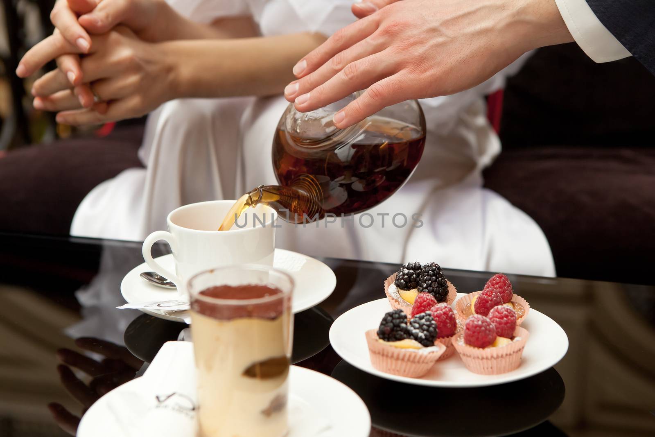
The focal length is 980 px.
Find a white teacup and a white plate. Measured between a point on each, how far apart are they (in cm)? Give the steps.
White teacup: pixel (213, 242), depth ≈ 71.8 cm
White plate: pixel (451, 367), depth ≈ 68.0 cm
Offset across the image ≈ 19.1 cm
Depth offset = 71.8 - 68.0 = 3.8 cm
Distance = sqrt(offset across the image^2 + depth offset^2) = sqrt(19.1^2 + 3.8^2) = 19.5 cm
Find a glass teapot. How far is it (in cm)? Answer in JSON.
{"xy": [339, 161], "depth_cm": 83.1}
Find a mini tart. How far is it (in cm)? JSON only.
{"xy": [401, 357], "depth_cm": 64.9}
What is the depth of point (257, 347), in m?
0.568
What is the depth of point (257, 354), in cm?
57.0
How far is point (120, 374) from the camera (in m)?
0.699
